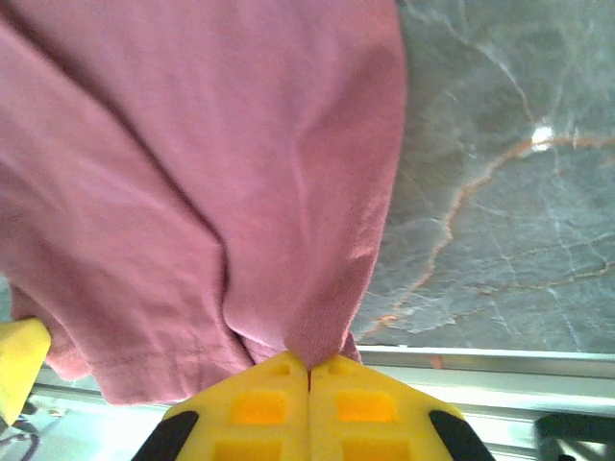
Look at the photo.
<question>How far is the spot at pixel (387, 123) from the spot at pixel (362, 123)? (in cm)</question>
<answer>About 0.7cm, straight-line.</answer>
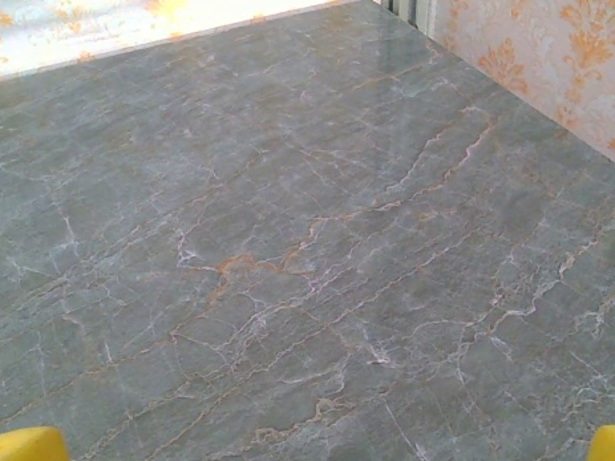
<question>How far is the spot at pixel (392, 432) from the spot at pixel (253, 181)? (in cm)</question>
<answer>About 15.5cm, straight-line.</answer>
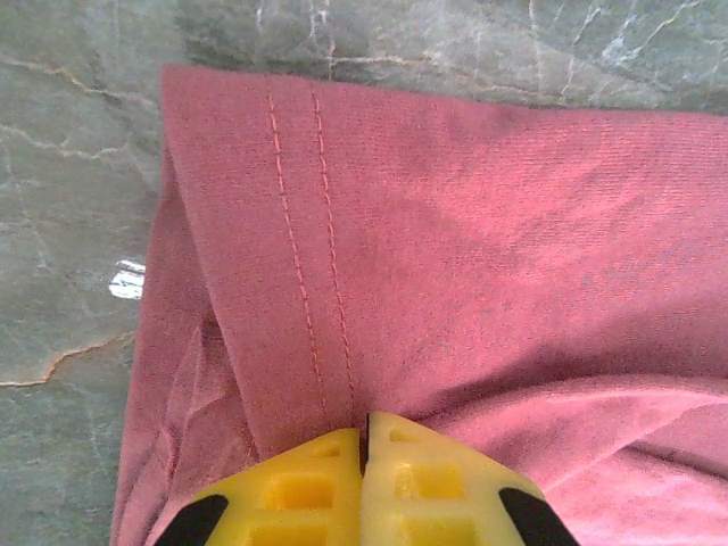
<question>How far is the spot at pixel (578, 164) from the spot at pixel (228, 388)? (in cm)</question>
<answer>About 8.1cm, straight-line.</answer>
